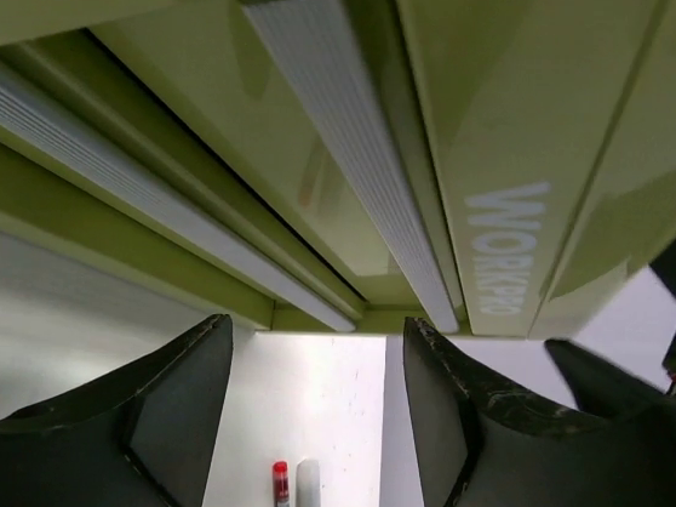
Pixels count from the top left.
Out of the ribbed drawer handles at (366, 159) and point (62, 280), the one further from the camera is point (62, 280).
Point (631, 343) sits 697 mm from the camera.
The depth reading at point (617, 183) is 100 mm.
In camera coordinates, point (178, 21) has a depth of 80 mm.
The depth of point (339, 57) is 71 mm.
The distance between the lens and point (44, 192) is 153 mm.
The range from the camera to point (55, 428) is 57 mm.
